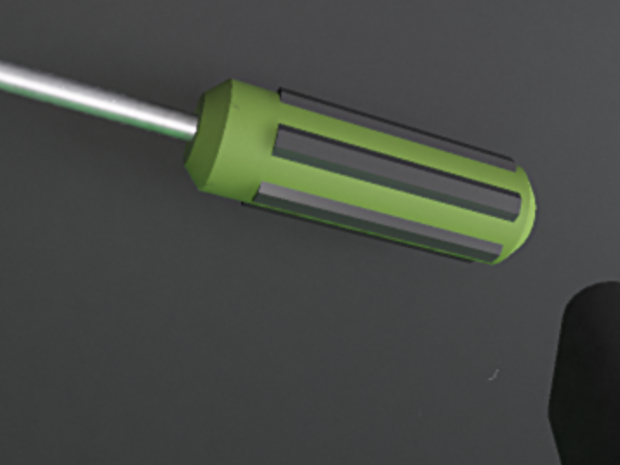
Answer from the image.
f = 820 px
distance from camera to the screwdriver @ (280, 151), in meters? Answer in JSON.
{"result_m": 0.112}
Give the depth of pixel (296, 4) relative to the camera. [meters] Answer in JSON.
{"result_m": 0.124}
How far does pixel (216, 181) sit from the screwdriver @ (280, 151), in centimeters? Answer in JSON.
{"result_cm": 1.0}
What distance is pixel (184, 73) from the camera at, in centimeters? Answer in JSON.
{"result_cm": 12.4}
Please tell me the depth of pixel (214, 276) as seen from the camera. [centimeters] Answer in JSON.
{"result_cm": 13.6}
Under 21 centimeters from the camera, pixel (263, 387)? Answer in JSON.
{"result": true}
